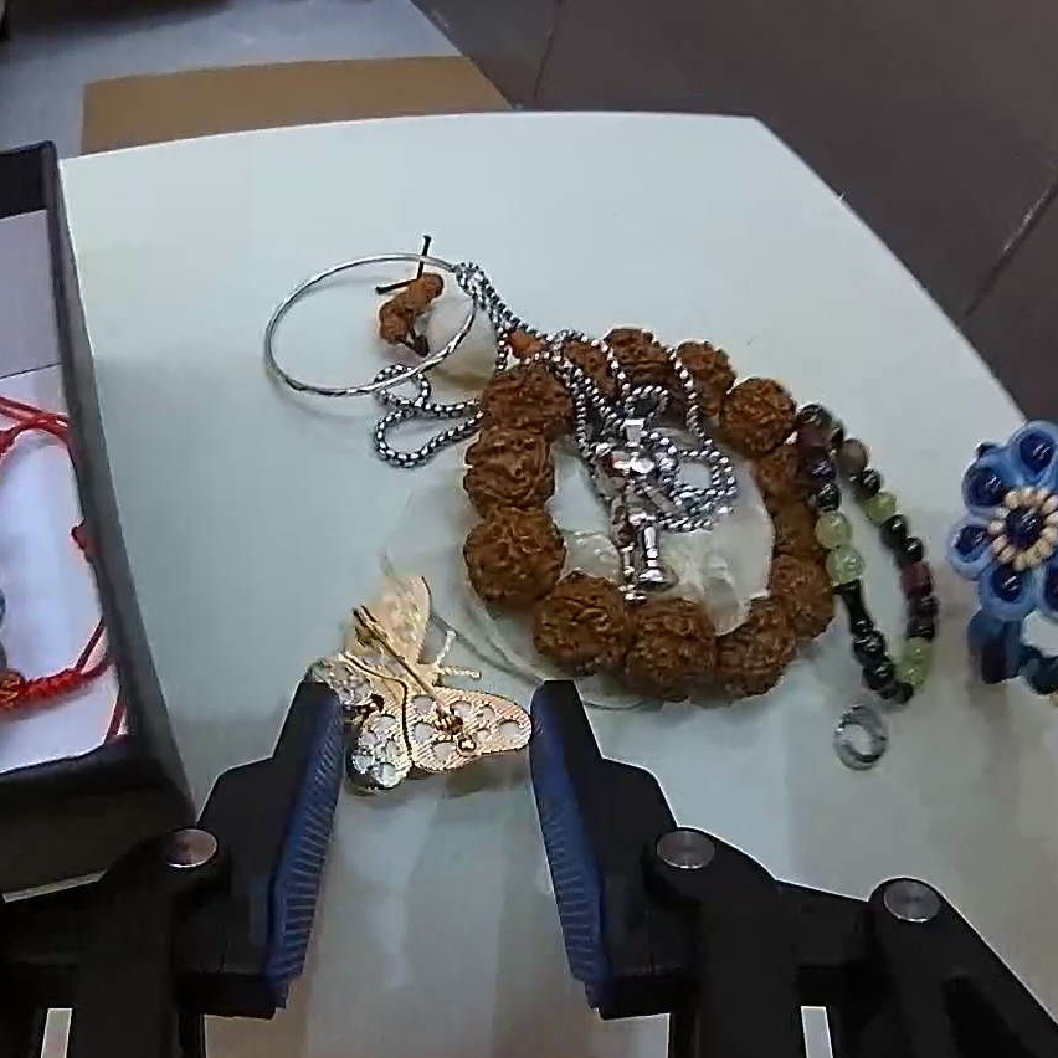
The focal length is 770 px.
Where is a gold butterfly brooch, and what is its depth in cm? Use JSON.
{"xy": [425, 697], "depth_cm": 12.7}
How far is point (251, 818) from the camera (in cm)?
8.3
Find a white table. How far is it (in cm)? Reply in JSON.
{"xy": [549, 214], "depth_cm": 21.5}
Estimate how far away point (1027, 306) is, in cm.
44.4
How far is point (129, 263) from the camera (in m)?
0.180
